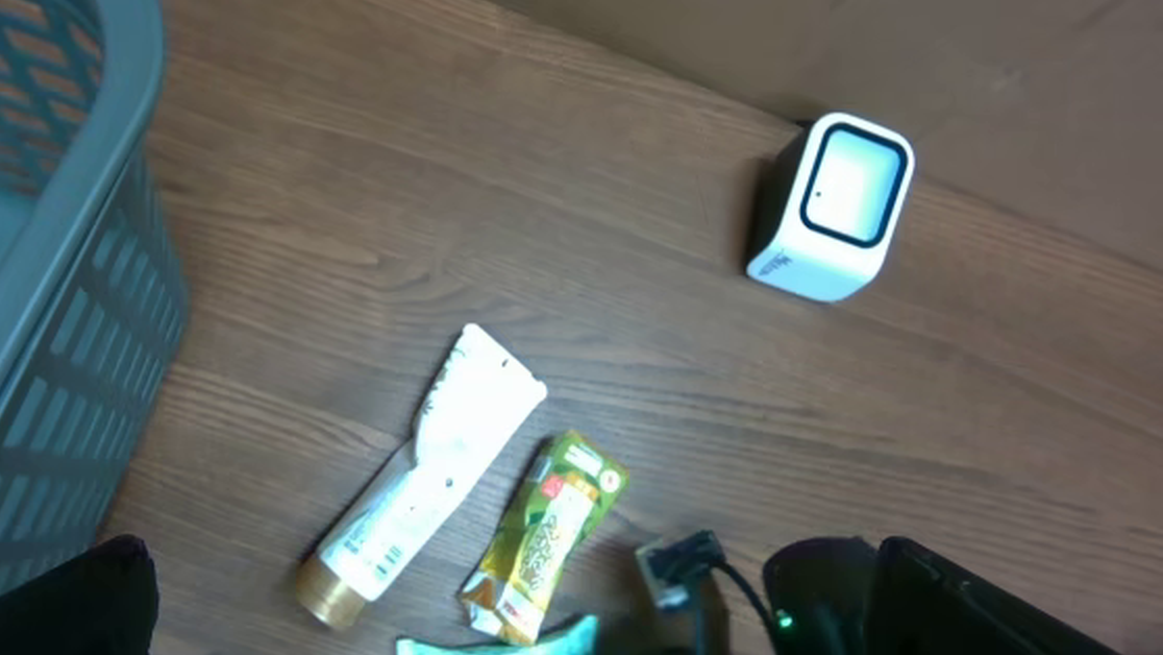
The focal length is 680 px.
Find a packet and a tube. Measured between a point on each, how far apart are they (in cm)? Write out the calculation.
Packet: pixel (572, 487), depth ≈ 44.2 cm
Tube: pixel (484, 395), depth ≈ 46.5 cm
Offset in the image plane ≈ 8.2 cm
Depth offset = 46.5 - 44.2 = 2.3 cm
Distance = √(offset in the image plane² + depth offset²) = √(8.2² + 2.3²) = 8.5 cm
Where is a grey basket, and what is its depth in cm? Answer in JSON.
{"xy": [7, 288], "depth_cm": 19.6}
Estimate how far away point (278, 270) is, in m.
0.487
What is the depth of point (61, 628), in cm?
7.5
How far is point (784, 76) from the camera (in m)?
0.567
